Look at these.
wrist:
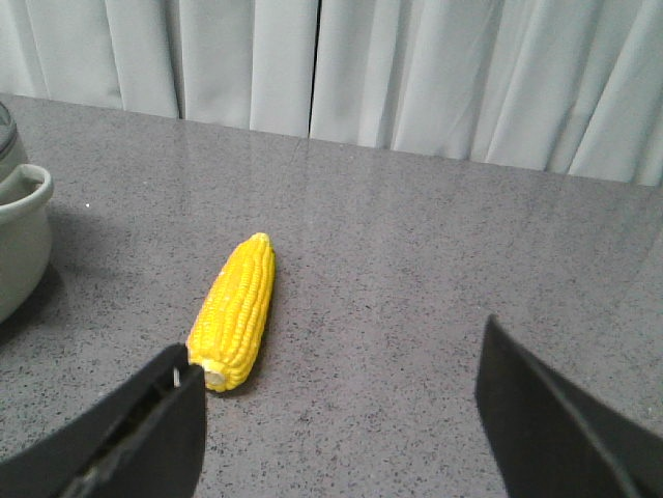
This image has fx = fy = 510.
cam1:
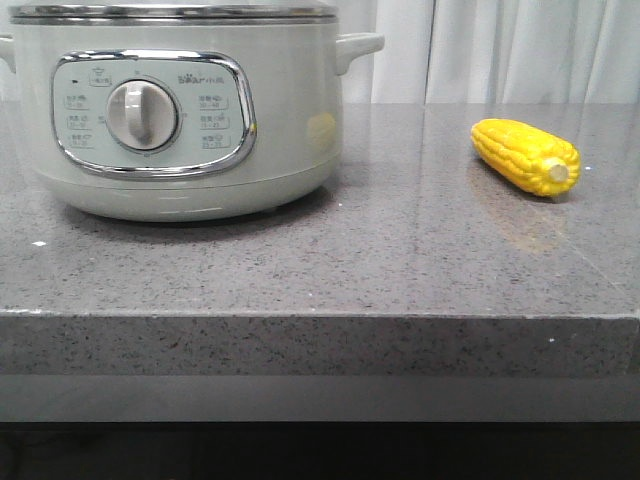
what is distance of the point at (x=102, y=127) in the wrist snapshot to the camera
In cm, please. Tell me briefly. About 73.4 centimetres.
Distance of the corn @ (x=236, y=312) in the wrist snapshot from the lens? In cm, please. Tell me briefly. 38.5 centimetres, roughly.
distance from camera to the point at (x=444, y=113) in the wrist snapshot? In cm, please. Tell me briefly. It's roughly 73.3 centimetres from the lens.
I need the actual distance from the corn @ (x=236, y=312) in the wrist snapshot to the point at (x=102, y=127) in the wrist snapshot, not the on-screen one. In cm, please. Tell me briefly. Straight line: 48.2 centimetres.
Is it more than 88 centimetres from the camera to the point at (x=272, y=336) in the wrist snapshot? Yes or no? no
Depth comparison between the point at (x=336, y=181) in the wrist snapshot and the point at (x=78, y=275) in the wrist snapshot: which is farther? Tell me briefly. The point at (x=336, y=181) in the wrist snapshot sits farther back.
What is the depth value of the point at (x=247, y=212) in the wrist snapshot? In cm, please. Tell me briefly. 59.0 centimetres, roughly.
